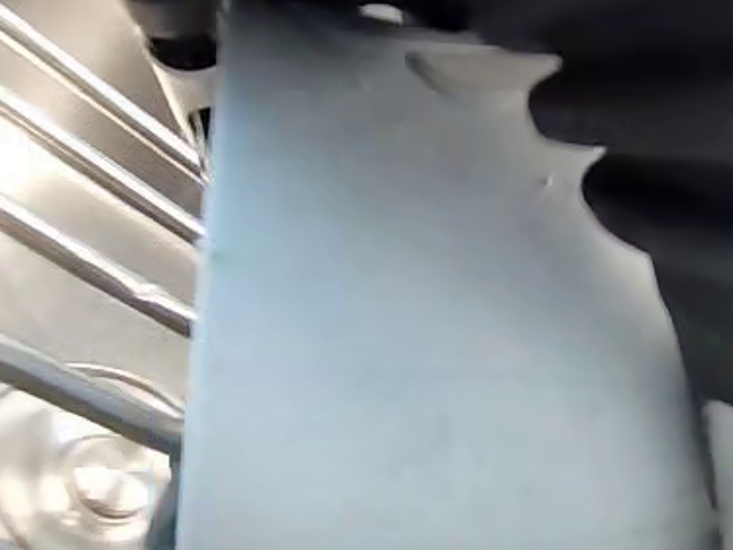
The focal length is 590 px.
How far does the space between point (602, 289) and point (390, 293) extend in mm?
29

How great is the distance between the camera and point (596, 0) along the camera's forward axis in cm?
4.7

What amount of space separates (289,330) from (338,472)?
17 millimetres

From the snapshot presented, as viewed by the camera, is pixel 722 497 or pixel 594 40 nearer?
pixel 594 40

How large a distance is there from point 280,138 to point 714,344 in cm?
5.8

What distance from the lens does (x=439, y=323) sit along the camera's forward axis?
0.074 meters

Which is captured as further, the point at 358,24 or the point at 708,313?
the point at 358,24

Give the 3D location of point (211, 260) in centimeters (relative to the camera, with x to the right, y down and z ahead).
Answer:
(-1.8, -0.2, 7.4)

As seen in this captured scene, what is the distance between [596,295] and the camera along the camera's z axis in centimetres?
7.6

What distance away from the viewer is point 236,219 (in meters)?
0.075

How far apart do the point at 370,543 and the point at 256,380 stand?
0.90 inches

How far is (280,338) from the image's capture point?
0.239 ft

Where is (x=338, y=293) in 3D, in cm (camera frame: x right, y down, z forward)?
(-0.3, 0.2, 7.4)

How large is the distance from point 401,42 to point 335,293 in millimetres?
37

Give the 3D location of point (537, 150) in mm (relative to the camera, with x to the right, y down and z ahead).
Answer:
(24, -17, 79)

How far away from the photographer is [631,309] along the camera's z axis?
0.076m

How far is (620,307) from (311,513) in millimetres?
46

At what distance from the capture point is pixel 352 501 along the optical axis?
0.231 feet

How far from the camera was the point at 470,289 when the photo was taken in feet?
0.246

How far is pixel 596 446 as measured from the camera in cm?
7.3
